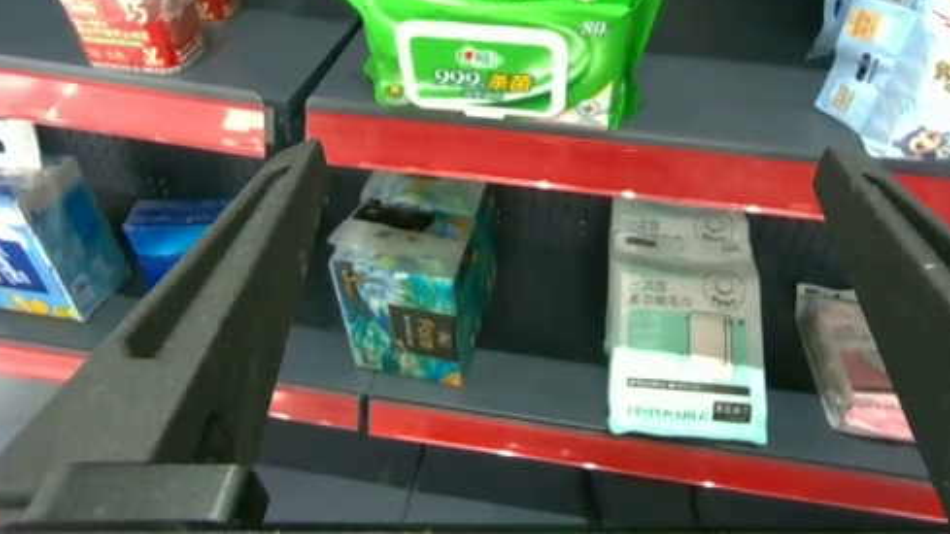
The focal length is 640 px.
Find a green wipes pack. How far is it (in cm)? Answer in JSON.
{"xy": [500, 39], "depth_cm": 41.2}
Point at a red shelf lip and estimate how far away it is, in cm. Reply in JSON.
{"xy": [86, 105], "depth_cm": 48.3}
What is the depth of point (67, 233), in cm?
71.1
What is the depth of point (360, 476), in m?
0.968
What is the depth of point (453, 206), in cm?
70.1
